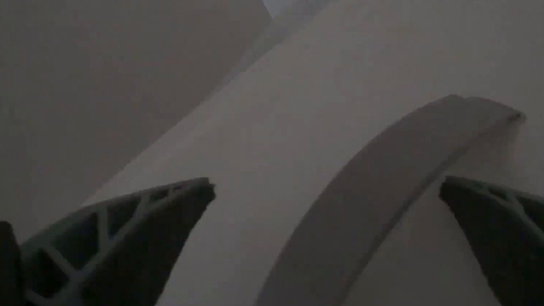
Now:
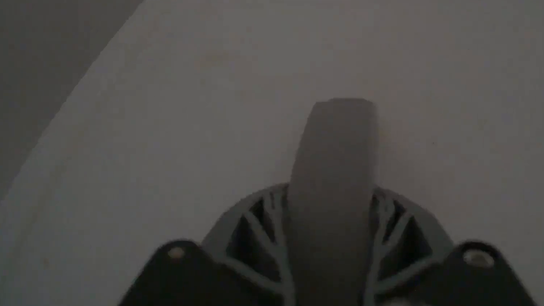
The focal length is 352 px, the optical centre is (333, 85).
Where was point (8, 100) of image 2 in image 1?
[111, 150]
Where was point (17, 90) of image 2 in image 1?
[118, 141]
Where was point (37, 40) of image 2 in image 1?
[130, 99]
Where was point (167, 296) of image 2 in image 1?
on the gripper
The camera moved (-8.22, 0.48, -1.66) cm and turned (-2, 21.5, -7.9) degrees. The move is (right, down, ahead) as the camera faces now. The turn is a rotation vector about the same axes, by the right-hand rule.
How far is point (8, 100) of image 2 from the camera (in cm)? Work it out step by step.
Same point in image 1: (111, 150)
Lens distortion: too large to triangulate
Depth ≈ 26.9 cm
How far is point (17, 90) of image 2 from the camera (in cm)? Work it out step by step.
Same point in image 1: (118, 141)
Lens distortion: too large to triangulate
Depth ≈ 27.7 cm
